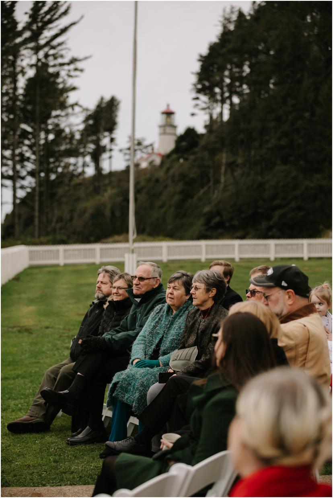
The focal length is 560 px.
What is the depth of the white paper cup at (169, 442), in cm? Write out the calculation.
Endpoints: (176, 433), (161, 450)
Actual size ~ 12.4 cm
Apparent size = sqrt((176 - 161)**2 + (450 - 433)**2) = 23 px
Distance from the camera = focal length * actual size / apparent size = 560 * 12.4 / 23 = 301.9 cm
